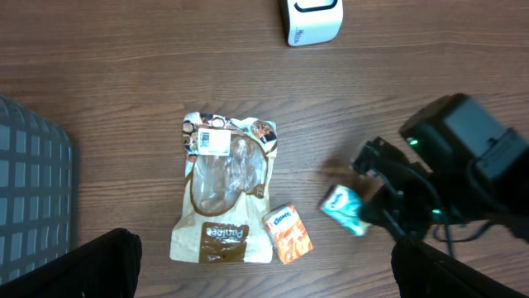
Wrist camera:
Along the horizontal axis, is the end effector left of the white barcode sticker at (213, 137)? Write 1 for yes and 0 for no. 0
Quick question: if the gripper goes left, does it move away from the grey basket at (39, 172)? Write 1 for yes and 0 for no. 0
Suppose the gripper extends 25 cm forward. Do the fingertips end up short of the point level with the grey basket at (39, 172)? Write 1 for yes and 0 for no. 0
